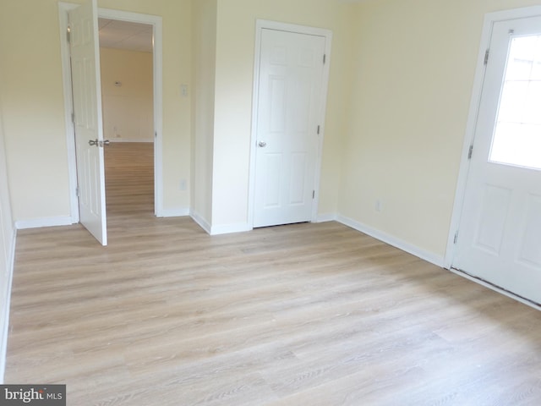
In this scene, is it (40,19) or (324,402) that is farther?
(40,19)

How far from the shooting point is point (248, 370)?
2.11m

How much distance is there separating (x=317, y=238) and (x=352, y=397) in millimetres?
2373

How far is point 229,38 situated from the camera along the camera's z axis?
3.82 m

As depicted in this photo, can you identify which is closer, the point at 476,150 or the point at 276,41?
the point at 476,150

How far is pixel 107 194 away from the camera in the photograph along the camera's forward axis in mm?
5633

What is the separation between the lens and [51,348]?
2.19 m

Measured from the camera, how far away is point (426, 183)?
3.71 metres

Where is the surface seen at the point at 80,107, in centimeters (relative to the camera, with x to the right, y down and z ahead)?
(-184, -92, 388)

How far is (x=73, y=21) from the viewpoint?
3742 millimetres

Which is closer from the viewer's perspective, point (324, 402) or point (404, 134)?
point (324, 402)

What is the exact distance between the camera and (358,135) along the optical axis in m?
4.52

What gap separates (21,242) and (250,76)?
8.83ft

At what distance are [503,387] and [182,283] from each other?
2153 mm

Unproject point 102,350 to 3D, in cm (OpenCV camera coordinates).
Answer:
(-93, 81, 220)

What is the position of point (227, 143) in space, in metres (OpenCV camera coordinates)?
(-0.43, -0.60, 4.04)

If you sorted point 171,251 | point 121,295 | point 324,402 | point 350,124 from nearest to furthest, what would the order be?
point 324,402, point 121,295, point 171,251, point 350,124

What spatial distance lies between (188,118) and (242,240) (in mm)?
1602

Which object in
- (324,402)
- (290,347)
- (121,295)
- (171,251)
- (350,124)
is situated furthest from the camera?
(350,124)

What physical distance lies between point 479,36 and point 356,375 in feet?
9.00

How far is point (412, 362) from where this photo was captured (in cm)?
224

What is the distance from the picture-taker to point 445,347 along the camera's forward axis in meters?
2.40

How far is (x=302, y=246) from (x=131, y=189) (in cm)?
317
